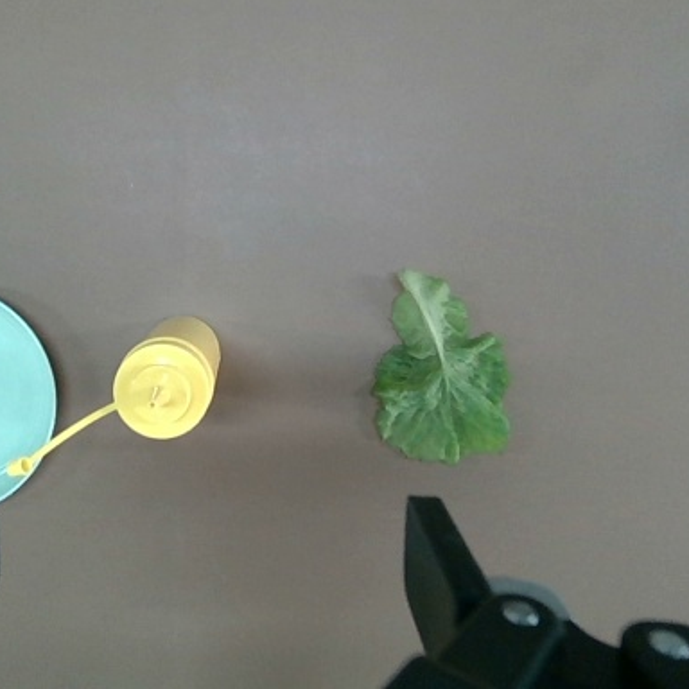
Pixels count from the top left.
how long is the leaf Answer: 6.1 inches
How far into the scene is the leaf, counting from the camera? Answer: 23.0 inches
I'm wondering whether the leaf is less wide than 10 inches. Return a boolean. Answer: true
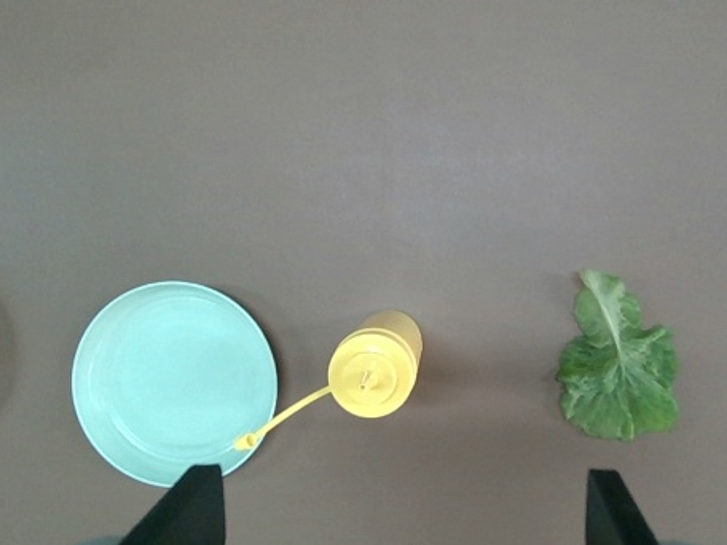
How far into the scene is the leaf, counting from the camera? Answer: 23.1 inches
